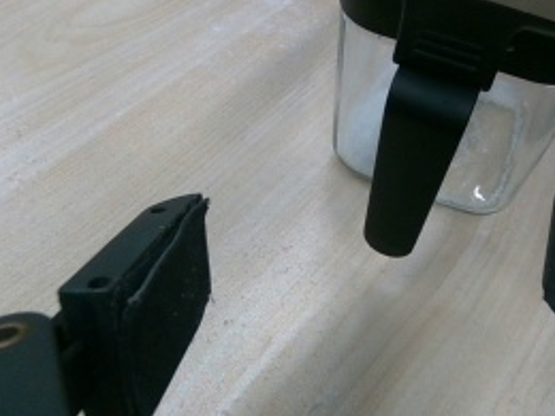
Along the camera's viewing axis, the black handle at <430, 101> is 9.9 centimetres out.
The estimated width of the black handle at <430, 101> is 1.7 centimetres.
